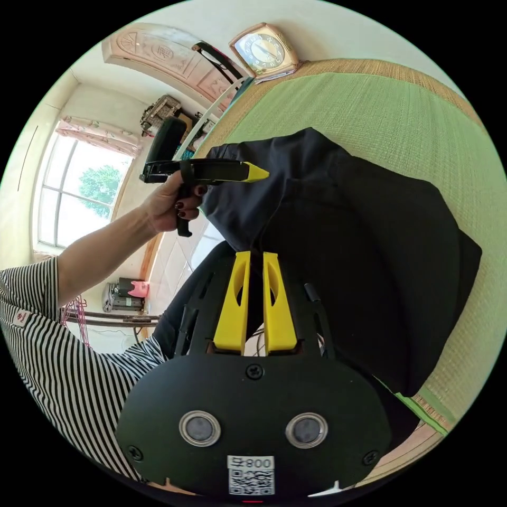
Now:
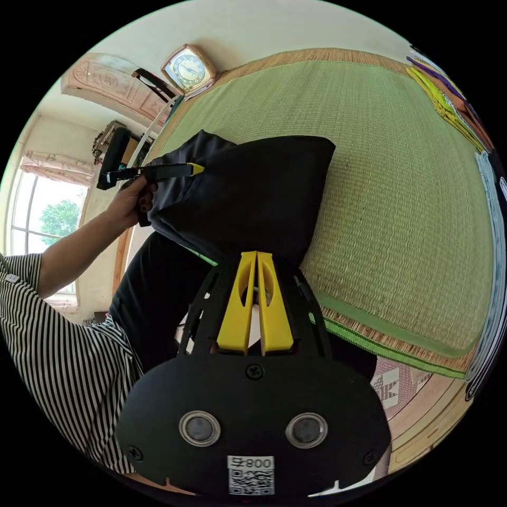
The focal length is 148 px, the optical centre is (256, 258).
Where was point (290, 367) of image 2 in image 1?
on the gripper
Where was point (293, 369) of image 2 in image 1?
on the gripper
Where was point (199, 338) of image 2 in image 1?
on the gripper
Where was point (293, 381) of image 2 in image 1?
on the gripper
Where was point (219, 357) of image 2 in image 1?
on the gripper
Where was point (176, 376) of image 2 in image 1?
on the gripper
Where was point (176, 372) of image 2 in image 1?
on the gripper
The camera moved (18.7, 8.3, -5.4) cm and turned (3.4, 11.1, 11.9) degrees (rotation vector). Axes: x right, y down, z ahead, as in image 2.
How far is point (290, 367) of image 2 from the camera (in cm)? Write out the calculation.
In image 1: it moves with the camera, so can't triangulate
Estimated depth ≈ 4.5 cm
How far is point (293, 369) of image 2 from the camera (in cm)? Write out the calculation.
In image 1: it moves with the camera, so can't triangulate
Estimated depth ≈ 4.4 cm
